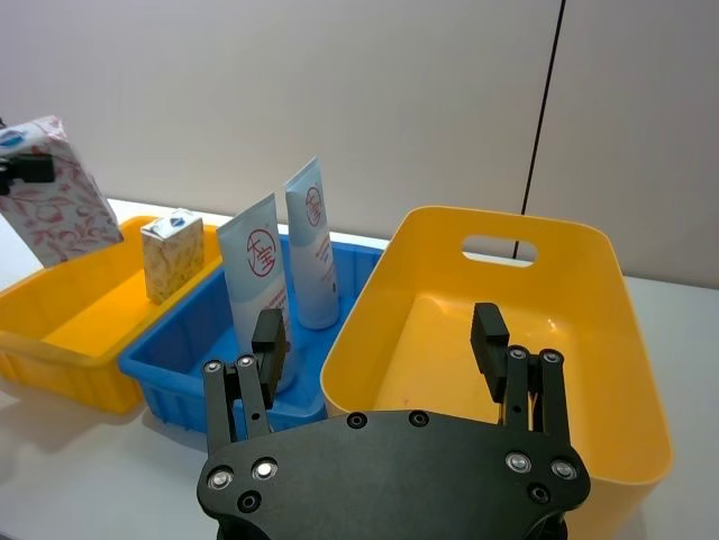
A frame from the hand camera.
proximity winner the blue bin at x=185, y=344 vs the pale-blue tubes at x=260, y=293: The pale-blue tubes.
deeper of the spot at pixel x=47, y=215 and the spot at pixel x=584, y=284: The spot at pixel x=584, y=284.
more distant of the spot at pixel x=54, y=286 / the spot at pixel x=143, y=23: The spot at pixel x=143, y=23.
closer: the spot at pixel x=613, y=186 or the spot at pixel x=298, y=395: The spot at pixel x=298, y=395.
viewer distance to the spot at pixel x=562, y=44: 49 cm.
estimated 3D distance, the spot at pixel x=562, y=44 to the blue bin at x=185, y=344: 51 cm.
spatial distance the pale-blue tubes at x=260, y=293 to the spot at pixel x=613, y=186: 46 cm.
